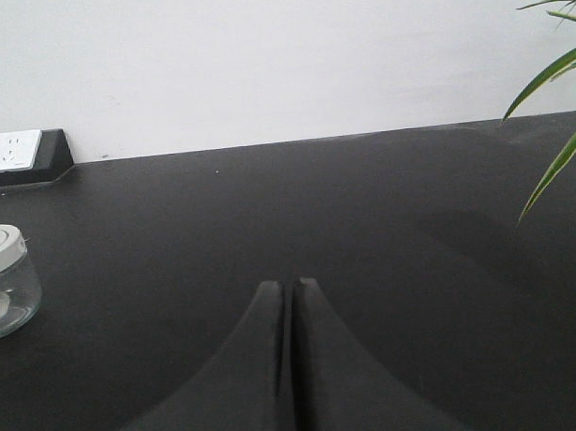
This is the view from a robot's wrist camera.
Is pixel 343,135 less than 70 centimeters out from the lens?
nope
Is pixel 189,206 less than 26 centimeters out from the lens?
nope
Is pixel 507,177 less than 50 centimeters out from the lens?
nope
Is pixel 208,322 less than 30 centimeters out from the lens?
nope
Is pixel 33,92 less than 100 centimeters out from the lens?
yep
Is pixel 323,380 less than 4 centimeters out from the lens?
nope
